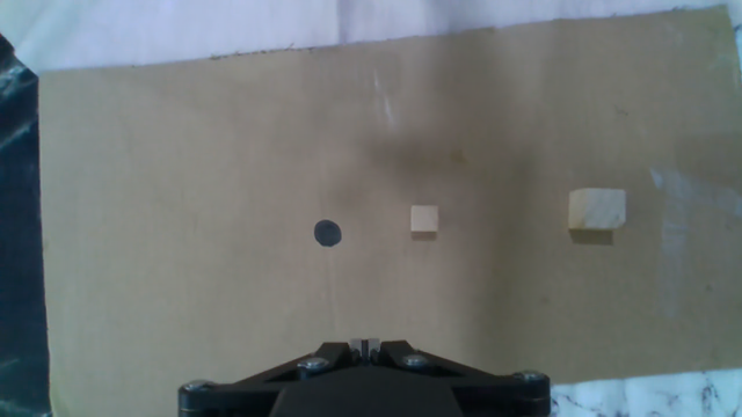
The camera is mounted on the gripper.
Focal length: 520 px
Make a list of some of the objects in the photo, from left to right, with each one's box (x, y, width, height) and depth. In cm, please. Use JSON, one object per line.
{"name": "black round disc", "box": [314, 220, 28, 27], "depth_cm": 42.2}
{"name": "wooden cube", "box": [412, 205, 26, 28], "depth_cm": 40.5}
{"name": "wooden cube", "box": [568, 189, 58, 42], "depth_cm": 39.5}

